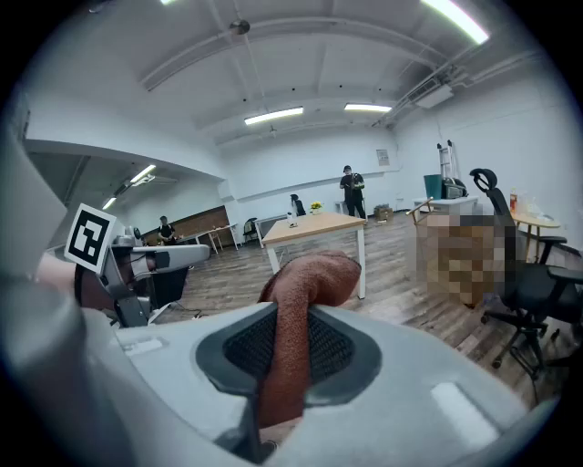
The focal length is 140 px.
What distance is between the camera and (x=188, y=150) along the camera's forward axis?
6.810 ft

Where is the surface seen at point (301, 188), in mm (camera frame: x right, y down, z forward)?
(258, -1437, 4027)

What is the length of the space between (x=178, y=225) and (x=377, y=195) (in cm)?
706.8

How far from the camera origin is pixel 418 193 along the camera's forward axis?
3251 millimetres

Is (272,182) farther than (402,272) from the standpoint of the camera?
Yes

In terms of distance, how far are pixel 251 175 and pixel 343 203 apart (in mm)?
2941

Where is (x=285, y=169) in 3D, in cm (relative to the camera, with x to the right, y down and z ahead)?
(-23.1, -195.6, 379.7)

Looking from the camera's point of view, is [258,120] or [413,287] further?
[258,120]

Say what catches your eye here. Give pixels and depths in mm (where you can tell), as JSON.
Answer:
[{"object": "cloth", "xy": [307, 279]}, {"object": "table", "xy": [314, 228], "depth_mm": 1027}]

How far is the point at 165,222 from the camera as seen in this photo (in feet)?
10.664

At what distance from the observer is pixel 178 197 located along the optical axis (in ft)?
12.772

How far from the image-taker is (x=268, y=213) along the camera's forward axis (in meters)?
4.208

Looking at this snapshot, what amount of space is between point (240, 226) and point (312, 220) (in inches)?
129.59

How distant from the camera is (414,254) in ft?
5.071

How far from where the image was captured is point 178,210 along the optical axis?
13.171 feet

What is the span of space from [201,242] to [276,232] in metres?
4.480

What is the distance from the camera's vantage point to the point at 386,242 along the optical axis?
2.175m

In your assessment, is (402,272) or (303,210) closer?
(402,272)
